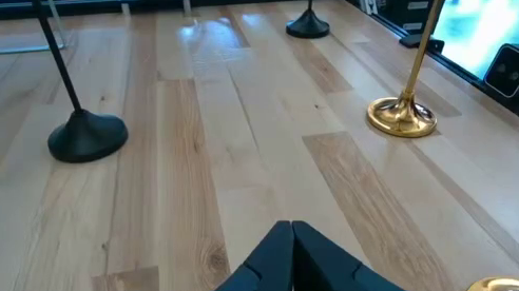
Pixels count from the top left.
Input: Before grasping the gold holder at (x=397, y=114), does the gripper need to go left? True or false?
Output: False.
Input: Robot, how far forward along the approach axis is the gold holder at (x=397, y=114) from your fingertips (inches)? Roughly is fine.
Output: 10
Input: how much to move the arm left or right and up or down so it lines up with the thin black stem at (x=35, y=1)
Give it in inches. Roughly is fine. Positive means right and down.
Output: [-7, -4]
Input: Along the gripper's pointing direction, how far is the fingertip plane from the thin black stem at (x=35, y=1) (inches)? Roughly is fine.
Output: 7
